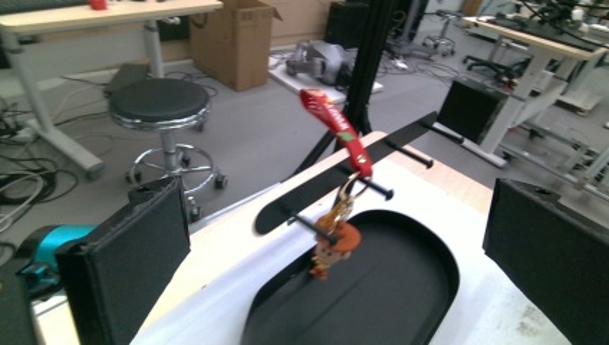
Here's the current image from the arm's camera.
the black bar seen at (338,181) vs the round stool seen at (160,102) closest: The black bar.
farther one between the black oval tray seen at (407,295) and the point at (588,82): The point at (588,82).
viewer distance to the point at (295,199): 0.7 ft.
